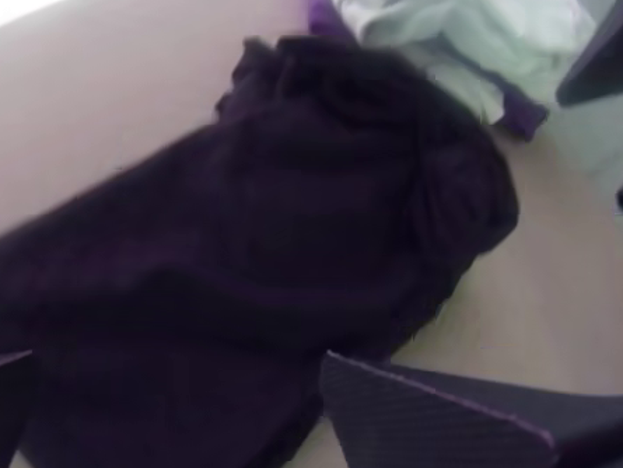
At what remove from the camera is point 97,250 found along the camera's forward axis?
21.4 cm

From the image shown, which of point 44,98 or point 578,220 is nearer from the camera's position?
point 44,98

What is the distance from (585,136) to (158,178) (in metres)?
0.68

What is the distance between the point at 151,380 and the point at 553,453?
0.20 metres

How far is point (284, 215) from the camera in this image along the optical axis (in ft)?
0.83

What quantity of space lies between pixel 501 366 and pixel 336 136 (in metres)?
0.22

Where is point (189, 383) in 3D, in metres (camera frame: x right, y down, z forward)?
(-0.055, 0.071, 0.216)

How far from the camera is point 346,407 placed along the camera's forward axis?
10.0 cm

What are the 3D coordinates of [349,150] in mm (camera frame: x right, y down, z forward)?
(23, -48, 282)

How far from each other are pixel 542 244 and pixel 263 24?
1.106 ft

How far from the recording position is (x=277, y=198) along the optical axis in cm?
25.7

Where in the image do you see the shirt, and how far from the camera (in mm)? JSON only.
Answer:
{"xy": [240, 236], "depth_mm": 239}

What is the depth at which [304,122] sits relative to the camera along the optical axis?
11.11 inches

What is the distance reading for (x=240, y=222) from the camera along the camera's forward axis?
24.4 centimetres

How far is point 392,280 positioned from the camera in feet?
0.92

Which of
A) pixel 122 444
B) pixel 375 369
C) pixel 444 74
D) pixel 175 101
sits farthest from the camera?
pixel 444 74

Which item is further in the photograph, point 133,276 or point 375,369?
point 133,276

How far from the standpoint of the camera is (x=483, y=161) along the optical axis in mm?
264
